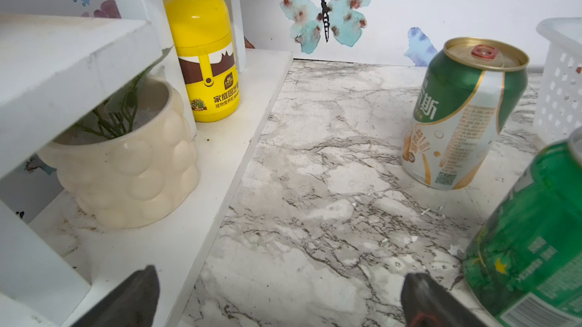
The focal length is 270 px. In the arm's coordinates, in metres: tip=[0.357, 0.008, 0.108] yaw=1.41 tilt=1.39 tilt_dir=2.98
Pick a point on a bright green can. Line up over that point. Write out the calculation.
Bright green can: pixel (559, 259)
Spot straight below the gripper: below the picture
Error right in the picture ~ 0.131 m
Error up in the picture ~ 0.020 m
Picture right, in the arm's axes = (cos(yaw), sin(yaw)) = (cos(1.41), sin(1.41)) = (0.160, 0.987)
Picture up, in the arm's axes = (-sin(yaw), cos(yaw)) = (-0.987, 0.160)
Move = error right * picture right + error up * picture up = 0.131 * (0.160, 0.987) + 0.020 * (-0.987, 0.160) = (0.001, 0.132) m
New position = tip + move = (0.357, 0.008) + (0.001, 0.132) = (0.358, 0.140) m
Length of the move = sqrt(0.001**2 + 0.132**2) = 0.132 m
Lined up to begin with (within 0.02 m)? 0.132 >= 0.02, so no
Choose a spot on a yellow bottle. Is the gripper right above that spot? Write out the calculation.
Yellow bottle: pixel (197, 8)
Spot straight below the gripper: below the picture
Error right in the picture ~ -0.075 m
Error up in the picture ~ 0.218 m
Picture right, in the arm's axes = (cos(yaw), sin(yaw)) = (cos(1.41), sin(1.41)) = (0.160, 0.987)
Picture up, in the arm's axes = (-sin(yaw), cos(yaw)) = (-0.987, 0.160)
Move = error right * picture right + error up * picture up = -0.075 * (0.160, 0.987) + 0.218 * (-0.987, 0.160) = (-0.227, -0.039) m
New position = tip + move = (0.357, 0.008) + (-0.227, -0.039) = (0.130, -0.031) m
Length of the move = sqrt((-0.227)**2 + (-0.039)**2) = 0.230 m
Lined up (within 0.02 m)? 0.230 >= 0.02, so no
